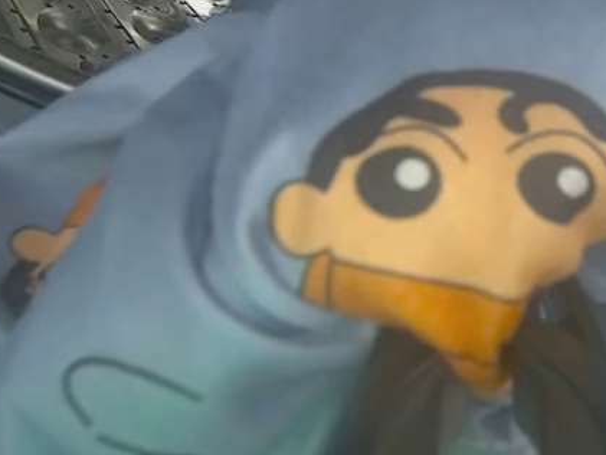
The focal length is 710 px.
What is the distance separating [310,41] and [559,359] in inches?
1.96

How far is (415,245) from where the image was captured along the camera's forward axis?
0.265ft

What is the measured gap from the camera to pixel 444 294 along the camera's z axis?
80 mm

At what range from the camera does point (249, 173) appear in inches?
3.52

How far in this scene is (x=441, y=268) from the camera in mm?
80

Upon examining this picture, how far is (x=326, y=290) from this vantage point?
0.284ft

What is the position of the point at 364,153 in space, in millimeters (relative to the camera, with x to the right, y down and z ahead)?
(7, -8, 83)

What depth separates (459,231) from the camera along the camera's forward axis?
79 millimetres

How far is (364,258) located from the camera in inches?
3.27

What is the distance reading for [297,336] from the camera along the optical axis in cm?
9.1

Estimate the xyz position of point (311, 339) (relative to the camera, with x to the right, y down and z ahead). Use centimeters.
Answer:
(0.1, 1.4, 9.1)

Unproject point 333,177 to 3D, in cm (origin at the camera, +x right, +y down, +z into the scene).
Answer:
(0.3, -0.6, 8.5)

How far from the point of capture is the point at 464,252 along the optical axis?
0.259ft
